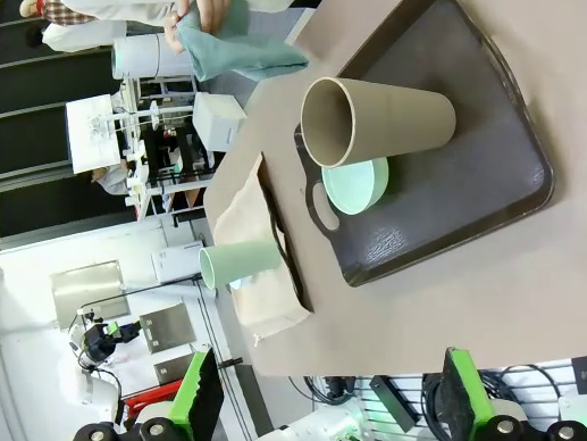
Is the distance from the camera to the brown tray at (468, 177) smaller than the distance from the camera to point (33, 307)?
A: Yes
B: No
A
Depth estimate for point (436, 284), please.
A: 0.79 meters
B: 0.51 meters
B
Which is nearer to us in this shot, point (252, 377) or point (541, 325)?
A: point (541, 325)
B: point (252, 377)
A
